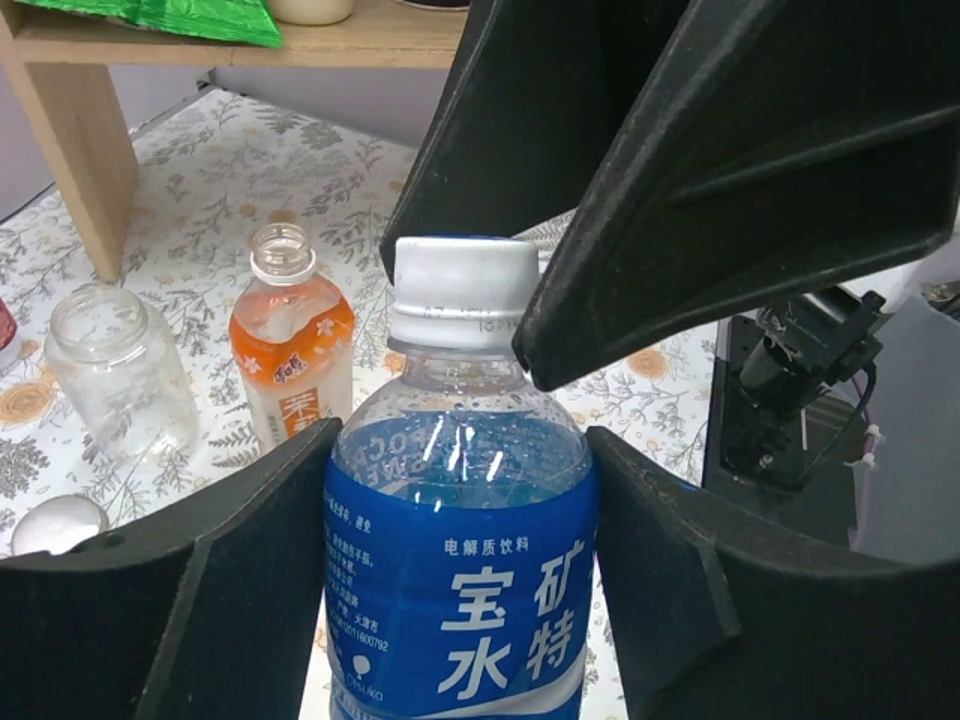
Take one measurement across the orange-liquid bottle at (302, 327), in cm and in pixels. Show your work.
True size ≈ 6.9 cm
Endpoints: (232, 348), (354, 313)
Size in the image = √((354 - 232)² + (348 - 313)²) = 127 px
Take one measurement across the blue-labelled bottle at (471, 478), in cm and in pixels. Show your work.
True size ≈ 5.4 cm
Endpoints: (326, 478), (596, 478)
Size in the image = 596 - 326 = 270 px
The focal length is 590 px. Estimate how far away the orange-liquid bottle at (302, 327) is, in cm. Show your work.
Distance from the camera = focal length × true size / size in the image = 590 × 6.9 / 127 = 32.1 cm
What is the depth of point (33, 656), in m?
0.05
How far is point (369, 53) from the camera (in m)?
0.45
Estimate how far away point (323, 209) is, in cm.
65.5
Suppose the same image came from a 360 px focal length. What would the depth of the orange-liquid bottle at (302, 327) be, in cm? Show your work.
Distance from the camera = focal length × true size / size in the image = 360 × 6.9 / 127 = 19.6 cm
